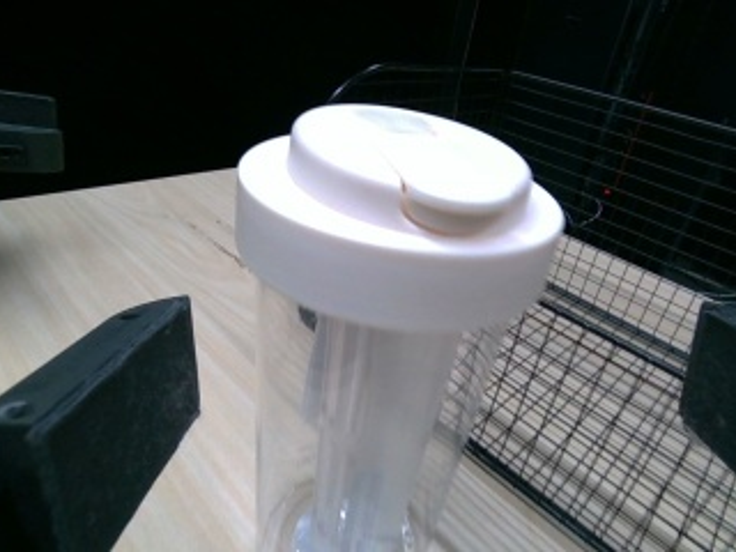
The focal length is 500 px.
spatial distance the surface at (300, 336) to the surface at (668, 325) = 39.9 cm
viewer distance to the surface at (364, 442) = 13.3 cm
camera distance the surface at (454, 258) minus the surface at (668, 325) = -31.4 cm
